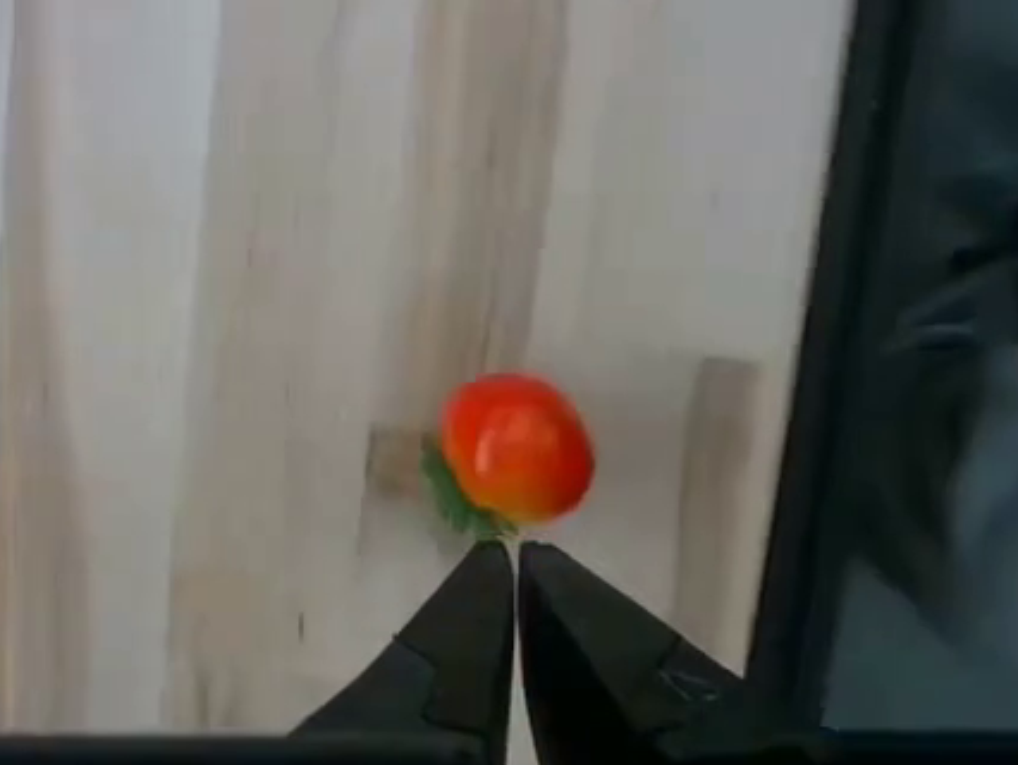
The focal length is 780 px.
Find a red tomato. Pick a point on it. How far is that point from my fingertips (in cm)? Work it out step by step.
Where the fingertips would meet: at (516, 573), depth ≈ 11.0 cm
Red tomato: at (519, 455), depth ≈ 15.3 cm
Forward = object depth - fingertip depth = 15.3 - 11.0 = 4.3 cm
Right of the fingertips ≈ 0.5 cm
Down from the fingertips ≈ -1.6 cm
Total distance = √(forward² + right² + down²) = √(4.3² + 0.5² + (-1.6)²) = 4.6 cm
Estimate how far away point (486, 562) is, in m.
0.098
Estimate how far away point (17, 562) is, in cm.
18.6
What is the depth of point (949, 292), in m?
0.182
